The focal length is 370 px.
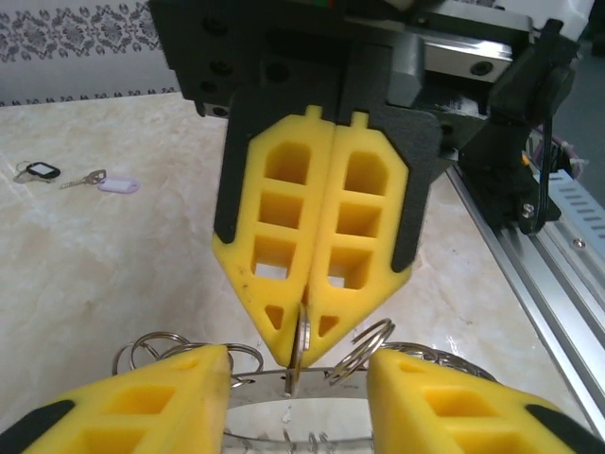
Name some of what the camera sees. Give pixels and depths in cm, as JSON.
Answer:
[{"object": "key", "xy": [89, 179], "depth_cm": 43.7}, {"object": "counter", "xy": [113, 274], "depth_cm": 33.9}]

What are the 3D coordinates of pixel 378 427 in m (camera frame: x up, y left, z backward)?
(-0.045, -0.019, -0.085)

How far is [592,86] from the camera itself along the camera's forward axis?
0.532 m

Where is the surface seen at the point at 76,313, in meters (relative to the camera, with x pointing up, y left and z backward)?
(-0.071, 0.187, -0.313)

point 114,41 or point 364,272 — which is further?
point 114,41

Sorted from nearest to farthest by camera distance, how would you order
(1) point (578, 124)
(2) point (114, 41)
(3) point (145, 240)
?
(3) point (145, 240), (1) point (578, 124), (2) point (114, 41)

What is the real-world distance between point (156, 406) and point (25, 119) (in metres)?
0.632

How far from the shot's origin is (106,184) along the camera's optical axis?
16.79 inches

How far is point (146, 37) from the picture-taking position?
1.933ft

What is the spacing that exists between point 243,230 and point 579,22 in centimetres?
34.5

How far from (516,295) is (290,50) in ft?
0.976

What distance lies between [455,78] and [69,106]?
618 millimetres

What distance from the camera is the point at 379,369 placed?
0.083m

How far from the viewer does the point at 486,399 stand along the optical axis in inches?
2.63

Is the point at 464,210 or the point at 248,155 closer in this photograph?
the point at 248,155

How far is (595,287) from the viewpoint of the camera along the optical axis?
0.307m

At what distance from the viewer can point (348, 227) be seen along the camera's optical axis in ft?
0.324

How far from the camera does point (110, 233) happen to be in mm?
376
